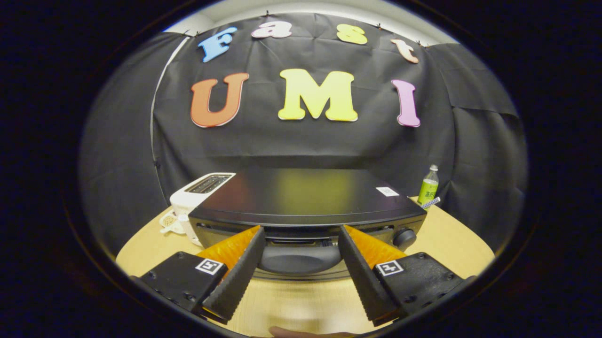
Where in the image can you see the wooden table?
(451, 244)

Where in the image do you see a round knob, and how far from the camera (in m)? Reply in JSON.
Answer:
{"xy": [404, 237], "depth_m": 0.157}

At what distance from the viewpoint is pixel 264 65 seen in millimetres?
525

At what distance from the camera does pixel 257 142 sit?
0.596 m

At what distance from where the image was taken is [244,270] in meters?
0.081

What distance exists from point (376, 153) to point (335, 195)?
518 mm

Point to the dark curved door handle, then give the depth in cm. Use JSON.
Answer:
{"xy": [300, 257], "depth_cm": 11.8}

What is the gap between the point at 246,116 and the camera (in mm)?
567

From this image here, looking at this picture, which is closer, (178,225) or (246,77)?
(178,225)

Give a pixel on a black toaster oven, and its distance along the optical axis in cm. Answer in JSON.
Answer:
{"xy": [305, 195], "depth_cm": 22.3}

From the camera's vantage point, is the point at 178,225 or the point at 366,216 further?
the point at 178,225

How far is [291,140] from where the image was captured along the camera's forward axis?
1.987 ft

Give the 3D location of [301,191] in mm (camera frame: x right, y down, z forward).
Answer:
(-5, 28, 234)

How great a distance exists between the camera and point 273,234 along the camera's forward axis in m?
0.151

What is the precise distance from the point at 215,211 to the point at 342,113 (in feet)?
2.034

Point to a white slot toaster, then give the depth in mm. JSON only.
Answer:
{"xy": [194, 197], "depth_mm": 248}

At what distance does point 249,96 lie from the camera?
1.806 feet

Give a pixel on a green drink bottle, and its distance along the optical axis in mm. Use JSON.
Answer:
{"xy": [428, 185], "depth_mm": 388}

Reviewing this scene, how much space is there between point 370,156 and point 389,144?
12.3 cm

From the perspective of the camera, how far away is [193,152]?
0.567 metres

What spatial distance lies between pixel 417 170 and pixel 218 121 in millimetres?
1021

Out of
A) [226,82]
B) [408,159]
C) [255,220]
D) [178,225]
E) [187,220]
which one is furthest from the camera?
[408,159]

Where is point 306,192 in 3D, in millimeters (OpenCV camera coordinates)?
(3, 30, 232)
